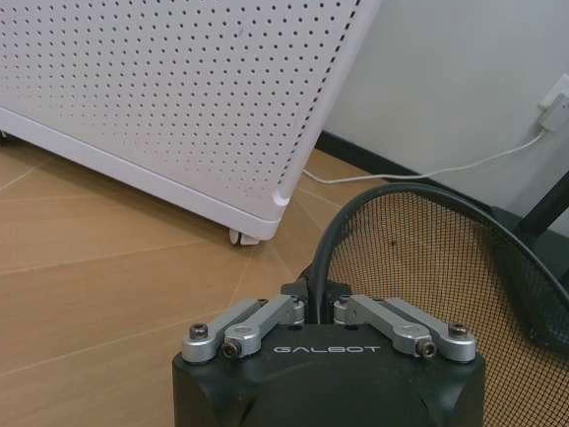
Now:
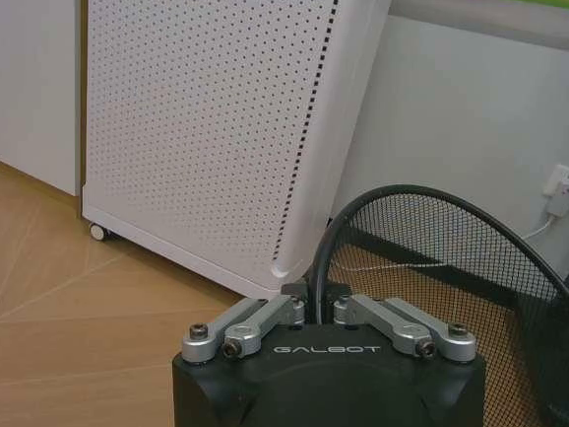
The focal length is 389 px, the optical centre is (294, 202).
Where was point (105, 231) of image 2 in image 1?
out of view
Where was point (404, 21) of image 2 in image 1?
out of view
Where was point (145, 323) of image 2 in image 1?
[97, 275]
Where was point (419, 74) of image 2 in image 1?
out of view
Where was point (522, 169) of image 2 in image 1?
[526, 76]
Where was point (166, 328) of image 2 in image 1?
[130, 279]
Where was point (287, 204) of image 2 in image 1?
[310, 112]
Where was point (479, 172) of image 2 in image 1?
[480, 75]
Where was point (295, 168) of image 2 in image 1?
[332, 59]
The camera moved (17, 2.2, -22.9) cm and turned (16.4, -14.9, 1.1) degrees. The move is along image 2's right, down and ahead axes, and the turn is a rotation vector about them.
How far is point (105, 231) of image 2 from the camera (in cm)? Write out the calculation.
Same point in image 1: out of view, so can't triangulate
Depth by eye ≈ 99.5 cm
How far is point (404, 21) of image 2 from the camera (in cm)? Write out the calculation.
Same point in image 1: out of view, so can't triangulate
Depth by eye ≈ 103.8 cm
